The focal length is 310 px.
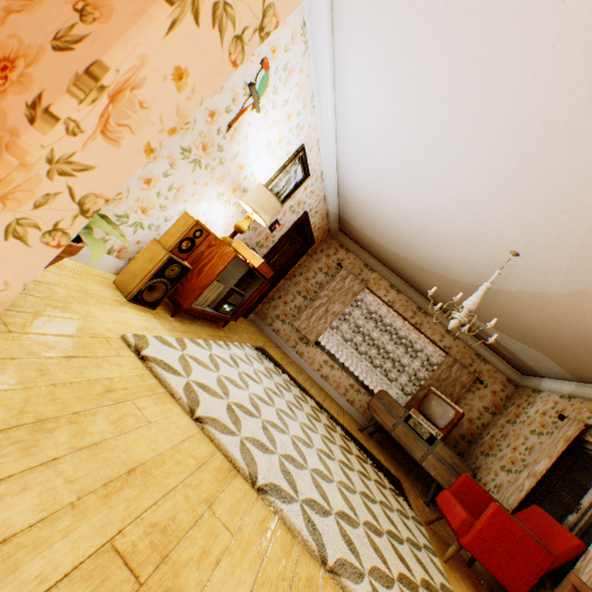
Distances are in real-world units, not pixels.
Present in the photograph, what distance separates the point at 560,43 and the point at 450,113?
0.97 metres

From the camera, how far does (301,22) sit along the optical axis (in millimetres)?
2752

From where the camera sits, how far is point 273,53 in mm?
2753

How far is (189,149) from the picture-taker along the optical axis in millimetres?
2785

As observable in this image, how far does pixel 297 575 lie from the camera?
154 cm

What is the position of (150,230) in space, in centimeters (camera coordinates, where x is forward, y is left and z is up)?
(310, 146, 66)

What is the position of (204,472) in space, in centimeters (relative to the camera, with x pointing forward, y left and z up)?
(166, 49, -94)

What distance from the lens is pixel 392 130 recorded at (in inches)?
136

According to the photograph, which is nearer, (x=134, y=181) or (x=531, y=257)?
(x=134, y=181)

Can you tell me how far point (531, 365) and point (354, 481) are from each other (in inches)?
188

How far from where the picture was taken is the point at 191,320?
3.82m

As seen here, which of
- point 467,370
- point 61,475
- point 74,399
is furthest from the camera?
point 467,370

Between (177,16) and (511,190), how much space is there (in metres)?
3.21

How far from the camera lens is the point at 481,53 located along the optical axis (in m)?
2.15

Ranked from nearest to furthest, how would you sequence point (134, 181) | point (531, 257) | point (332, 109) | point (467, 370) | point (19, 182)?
point (19, 182) < point (134, 181) < point (531, 257) < point (332, 109) < point (467, 370)

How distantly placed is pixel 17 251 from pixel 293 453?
96.3 inches

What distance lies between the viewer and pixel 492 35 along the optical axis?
2014 mm

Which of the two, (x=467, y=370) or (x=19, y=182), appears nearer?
(x=19, y=182)

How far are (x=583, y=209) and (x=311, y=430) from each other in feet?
11.2

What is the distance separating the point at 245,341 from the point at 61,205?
172 inches

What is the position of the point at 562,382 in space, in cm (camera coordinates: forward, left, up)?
(535, -468, -151)

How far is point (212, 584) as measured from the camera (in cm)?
117

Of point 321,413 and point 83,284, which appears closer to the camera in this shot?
point 83,284
